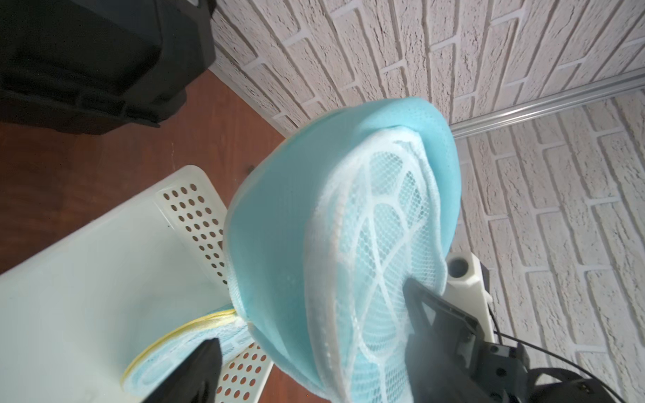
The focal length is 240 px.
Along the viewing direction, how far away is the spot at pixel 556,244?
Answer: Depth: 53.2 cm.
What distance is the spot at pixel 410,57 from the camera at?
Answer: I'd say 46.5 cm.
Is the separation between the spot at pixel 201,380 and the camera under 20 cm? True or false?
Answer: true
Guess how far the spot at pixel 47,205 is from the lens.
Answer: Maybe 20.2 cm.
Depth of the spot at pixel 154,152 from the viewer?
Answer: Close to 29.7 cm.
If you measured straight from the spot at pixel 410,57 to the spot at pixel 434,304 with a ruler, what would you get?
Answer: Best guess: 43.2 cm.
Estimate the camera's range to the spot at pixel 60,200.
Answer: It's 21.0 cm away.
